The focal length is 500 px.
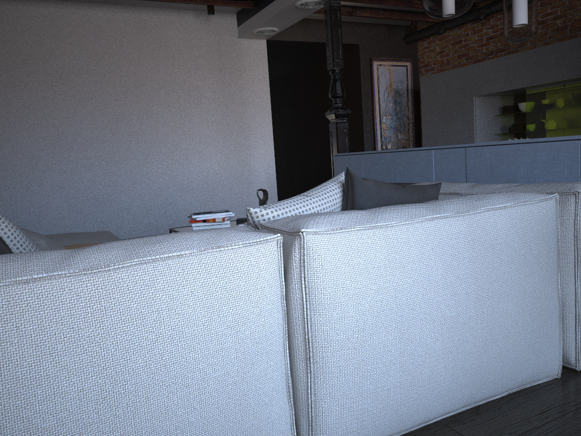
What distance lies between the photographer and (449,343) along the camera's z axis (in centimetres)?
145

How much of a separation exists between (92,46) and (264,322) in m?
5.52

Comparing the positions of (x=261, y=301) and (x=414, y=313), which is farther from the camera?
(x=414, y=313)

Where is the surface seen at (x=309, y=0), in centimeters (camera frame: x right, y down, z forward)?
(19, -224, 511)

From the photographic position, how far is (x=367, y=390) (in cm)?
135

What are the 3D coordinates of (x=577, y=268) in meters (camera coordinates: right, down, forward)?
(1.01, 0.17, 1.77)

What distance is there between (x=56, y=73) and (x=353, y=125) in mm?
4186

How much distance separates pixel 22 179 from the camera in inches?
218

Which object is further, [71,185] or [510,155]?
[71,185]

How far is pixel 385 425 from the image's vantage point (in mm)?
1407

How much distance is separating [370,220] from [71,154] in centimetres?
518

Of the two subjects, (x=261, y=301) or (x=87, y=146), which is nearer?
(x=261, y=301)

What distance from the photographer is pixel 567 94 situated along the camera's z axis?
5.44 meters

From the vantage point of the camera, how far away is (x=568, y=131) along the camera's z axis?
5.48 m

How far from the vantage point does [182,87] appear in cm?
626

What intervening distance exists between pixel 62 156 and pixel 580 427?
562 centimetres

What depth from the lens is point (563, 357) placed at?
1.83m

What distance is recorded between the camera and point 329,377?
1309 mm

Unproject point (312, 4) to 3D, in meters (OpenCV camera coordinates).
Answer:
(0.23, -2.24, 5.20)

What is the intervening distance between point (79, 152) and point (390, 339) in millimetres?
5293

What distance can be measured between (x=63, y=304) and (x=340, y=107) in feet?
14.3

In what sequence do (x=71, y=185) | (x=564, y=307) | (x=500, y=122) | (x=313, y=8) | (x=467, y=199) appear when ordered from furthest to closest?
(x=500, y=122) > (x=71, y=185) > (x=313, y=8) > (x=564, y=307) > (x=467, y=199)

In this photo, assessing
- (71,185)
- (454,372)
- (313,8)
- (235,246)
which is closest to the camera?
(235,246)
